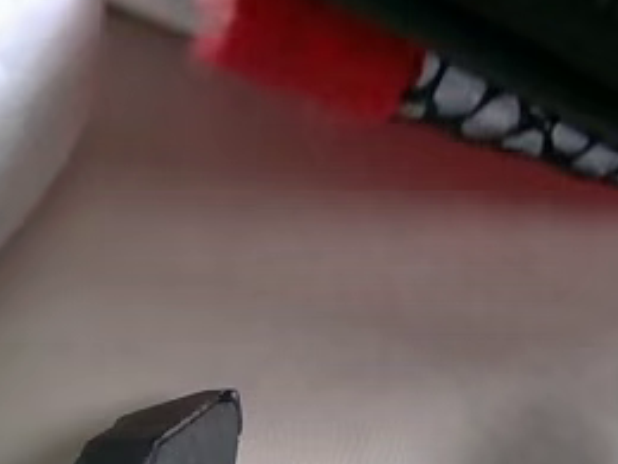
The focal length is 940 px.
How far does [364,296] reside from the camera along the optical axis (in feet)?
0.435

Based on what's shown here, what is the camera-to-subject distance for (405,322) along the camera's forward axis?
0.131m

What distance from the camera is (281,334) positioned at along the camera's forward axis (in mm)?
127

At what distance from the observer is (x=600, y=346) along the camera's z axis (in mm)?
132

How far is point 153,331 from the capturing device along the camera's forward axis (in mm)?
123

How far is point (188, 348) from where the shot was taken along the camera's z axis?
0.403 ft

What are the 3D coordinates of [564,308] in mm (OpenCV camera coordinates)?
(38, 11, 136)

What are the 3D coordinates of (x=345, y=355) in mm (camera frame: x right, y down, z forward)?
(5, 17, 126)

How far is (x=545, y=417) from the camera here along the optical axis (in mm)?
123

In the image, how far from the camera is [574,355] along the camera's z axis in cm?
13.0

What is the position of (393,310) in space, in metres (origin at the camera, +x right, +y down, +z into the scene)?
(0.012, 0.011, 0.132)

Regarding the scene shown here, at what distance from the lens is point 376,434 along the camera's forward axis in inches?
4.68
